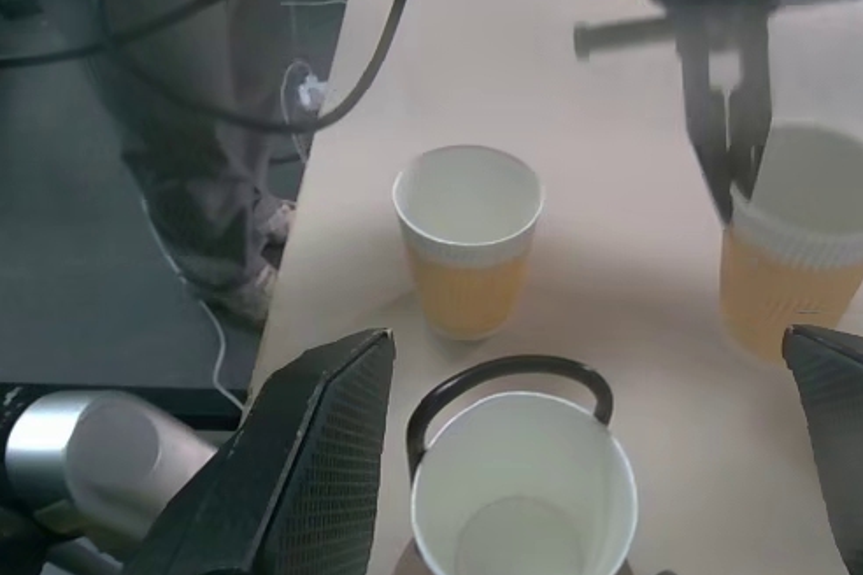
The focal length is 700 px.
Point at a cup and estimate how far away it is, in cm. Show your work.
Position in the image: (469, 202)
Edge pixels: (456, 146), (499, 325)
Size in pixels = sqrt((499 - 456)^2 + (325 - 146)^2) = 184 px
True size: about 9.4 cm
Depth = focal length * true size / size in pixels = 700 * 9.4 / 184 = 35.8 cm
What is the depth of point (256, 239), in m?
1.24
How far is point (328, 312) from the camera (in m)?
0.37
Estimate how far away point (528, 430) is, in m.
0.27
